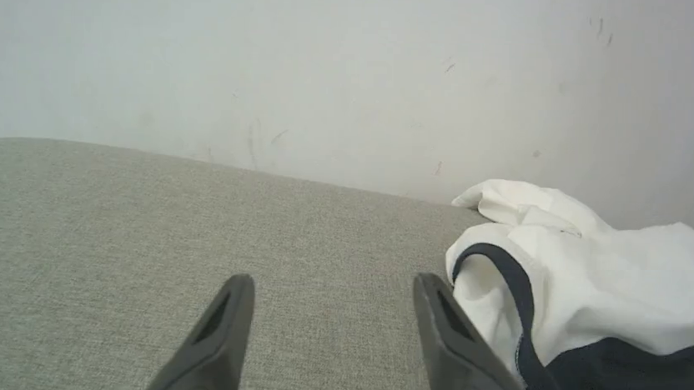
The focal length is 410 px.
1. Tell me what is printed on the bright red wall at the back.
The wall is pale, not red, and has only scuff marks.
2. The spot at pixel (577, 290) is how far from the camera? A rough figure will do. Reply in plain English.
Maybe 201mm.
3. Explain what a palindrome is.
A palindrome is a word or phrase that reads the same forwards and backwards.
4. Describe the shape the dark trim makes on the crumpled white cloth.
It makes a curved, arching band that bends downward.
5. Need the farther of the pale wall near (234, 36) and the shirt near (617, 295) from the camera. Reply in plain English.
Looks like the pale wall.
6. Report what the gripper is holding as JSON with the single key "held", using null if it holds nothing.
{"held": null}
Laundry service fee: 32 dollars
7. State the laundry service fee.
32 dollars
